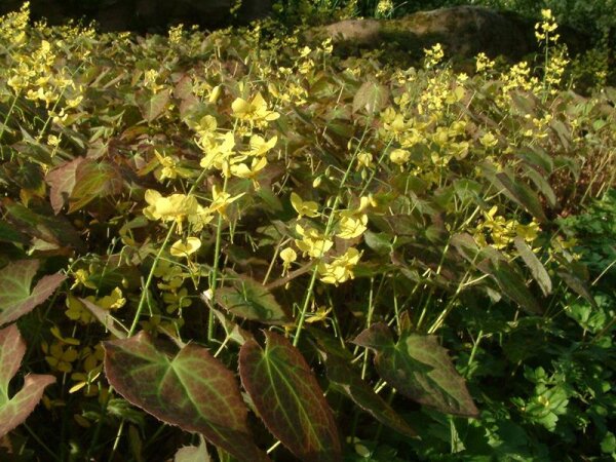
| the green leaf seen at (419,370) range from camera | 61.4 cm |
